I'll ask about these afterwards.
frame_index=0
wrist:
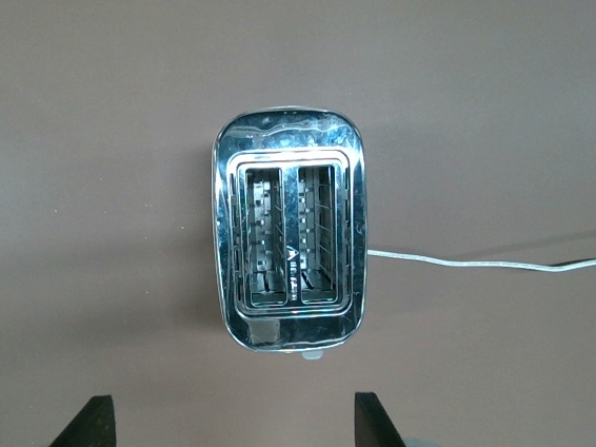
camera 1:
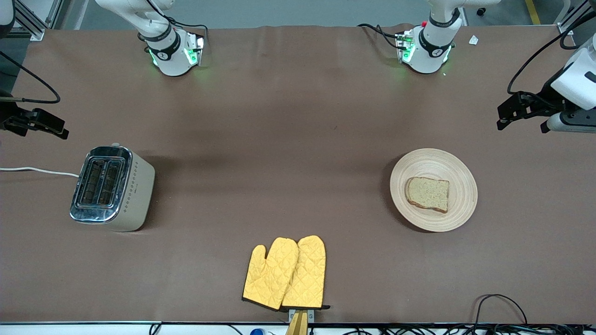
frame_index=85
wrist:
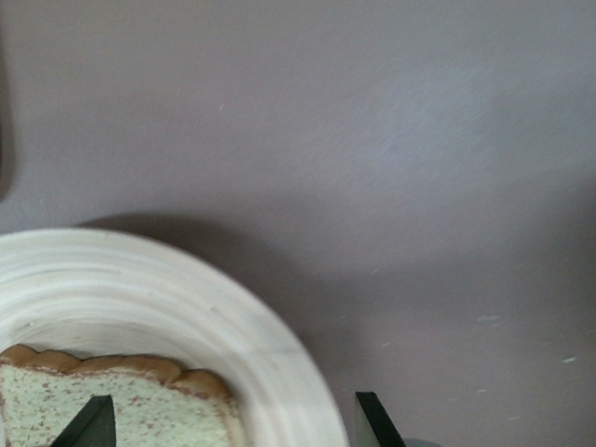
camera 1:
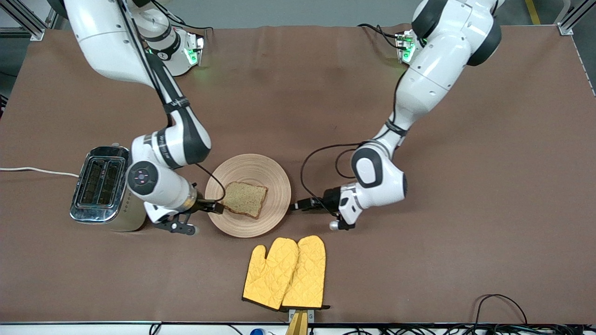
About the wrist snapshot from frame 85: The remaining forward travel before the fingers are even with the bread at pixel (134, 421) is 2.7 inches.
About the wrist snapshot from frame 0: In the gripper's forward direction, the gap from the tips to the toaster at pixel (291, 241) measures 9.9 inches.
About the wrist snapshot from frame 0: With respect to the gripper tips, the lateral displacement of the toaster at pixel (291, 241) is 1.7 inches right.
